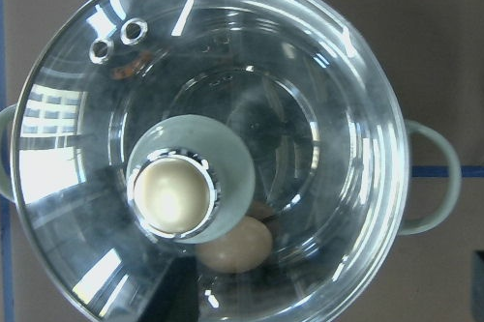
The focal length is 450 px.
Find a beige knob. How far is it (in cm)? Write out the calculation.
Pixel: (172, 190)
Edge pixels: (155, 161), (190, 230)
Size in the image = sqrt((190 - 155)^2 + (230 - 161)^2) = 77 px
Real size ≈ 3.9 cm
Distance from the camera = focal length * real size / size in the image = 450 * 3.9 / 77 = 22.8 cm
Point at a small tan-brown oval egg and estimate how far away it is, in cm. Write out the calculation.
Pixel: (239, 250)
Edge pixels: (208, 266), (268, 231)
Size in the image = sqrt((268 - 208)^2 + (266 - 231)^2) = 69 px
Real size ≈ 5.1 cm
Distance from the camera = focal length * real size / size in the image = 450 * 5.1 / 69 = 33.3 cm
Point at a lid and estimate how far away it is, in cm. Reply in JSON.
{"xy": [172, 146], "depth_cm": 23.1}
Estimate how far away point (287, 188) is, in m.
0.355
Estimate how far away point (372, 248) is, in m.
0.279
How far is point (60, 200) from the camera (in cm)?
28.4
